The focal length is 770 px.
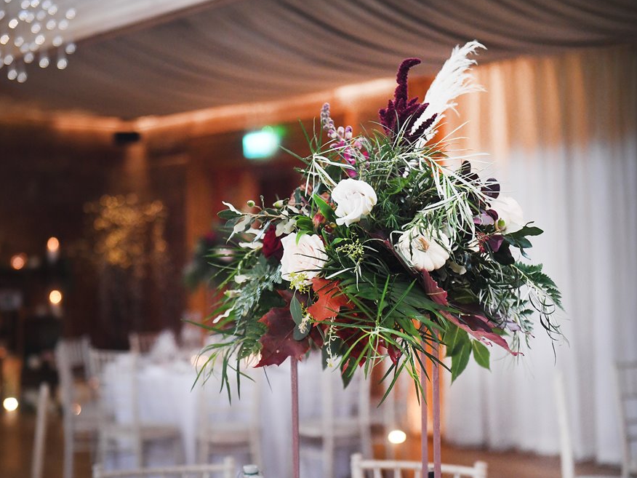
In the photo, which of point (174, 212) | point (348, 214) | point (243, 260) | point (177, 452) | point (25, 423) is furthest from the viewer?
point (174, 212)

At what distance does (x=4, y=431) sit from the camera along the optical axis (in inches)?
290

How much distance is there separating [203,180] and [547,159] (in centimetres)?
460

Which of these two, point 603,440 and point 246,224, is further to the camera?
point 603,440

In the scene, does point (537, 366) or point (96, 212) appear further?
point (96, 212)

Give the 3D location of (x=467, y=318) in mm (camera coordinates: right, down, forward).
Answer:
(280, 149, 1459)

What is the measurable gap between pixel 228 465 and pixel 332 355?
35.9 inches

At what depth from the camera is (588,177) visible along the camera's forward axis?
575 centimetres

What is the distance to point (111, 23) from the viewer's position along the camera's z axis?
17.7 ft

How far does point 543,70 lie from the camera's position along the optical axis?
19.4 ft

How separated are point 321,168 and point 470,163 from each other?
0.95 ft

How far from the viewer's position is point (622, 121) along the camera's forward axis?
18.4 ft

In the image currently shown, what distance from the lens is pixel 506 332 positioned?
5.08 ft

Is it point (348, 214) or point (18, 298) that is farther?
point (18, 298)

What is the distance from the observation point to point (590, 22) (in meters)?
4.64

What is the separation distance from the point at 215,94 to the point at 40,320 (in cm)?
399

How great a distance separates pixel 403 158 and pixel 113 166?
29.4 feet

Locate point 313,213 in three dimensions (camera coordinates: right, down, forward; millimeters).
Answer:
(-11, -50, 1517)

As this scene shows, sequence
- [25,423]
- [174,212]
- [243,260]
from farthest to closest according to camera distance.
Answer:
[174,212]
[25,423]
[243,260]

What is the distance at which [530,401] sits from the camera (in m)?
5.95

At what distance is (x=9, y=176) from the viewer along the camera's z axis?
904 cm

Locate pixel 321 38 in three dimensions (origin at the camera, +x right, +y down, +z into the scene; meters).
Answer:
(0.02, -1.31, 5.09)

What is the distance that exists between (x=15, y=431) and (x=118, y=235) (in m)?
3.01
